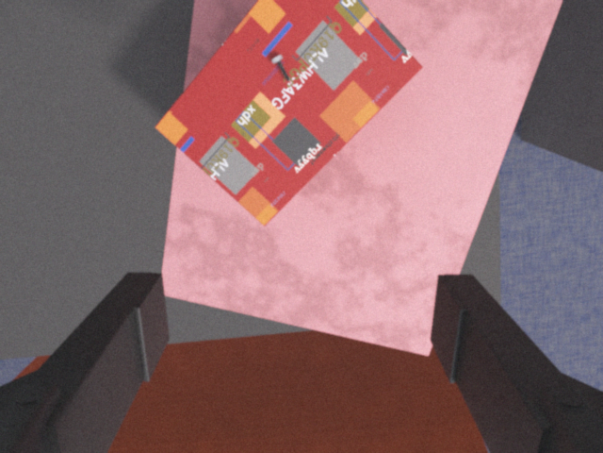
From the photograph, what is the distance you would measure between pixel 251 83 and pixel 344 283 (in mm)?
226

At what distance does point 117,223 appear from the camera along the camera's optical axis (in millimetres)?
440

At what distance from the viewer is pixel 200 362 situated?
91.9 cm

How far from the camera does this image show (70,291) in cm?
47.0

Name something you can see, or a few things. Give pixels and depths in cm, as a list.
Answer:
- bolt (281,66): 28.3 cm
- box (277,116): 29.8 cm

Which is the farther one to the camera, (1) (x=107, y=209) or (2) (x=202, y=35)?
(1) (x=107, y=209)

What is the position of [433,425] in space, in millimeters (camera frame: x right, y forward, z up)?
(199, 672, -298)

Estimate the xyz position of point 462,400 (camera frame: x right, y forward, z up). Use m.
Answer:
(0.255, 0.710, -0.276)

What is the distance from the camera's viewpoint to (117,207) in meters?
0.43

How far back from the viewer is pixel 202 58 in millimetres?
383

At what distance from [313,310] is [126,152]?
236 millimetres

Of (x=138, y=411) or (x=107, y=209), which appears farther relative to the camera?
(x=138, y=411)

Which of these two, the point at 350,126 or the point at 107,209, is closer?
the point at 350,126

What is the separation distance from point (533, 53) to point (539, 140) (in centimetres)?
84.6

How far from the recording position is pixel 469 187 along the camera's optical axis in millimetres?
403

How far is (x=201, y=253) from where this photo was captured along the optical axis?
1.457 ft

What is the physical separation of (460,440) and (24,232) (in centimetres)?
61.6

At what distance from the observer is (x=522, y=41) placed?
1.183ft
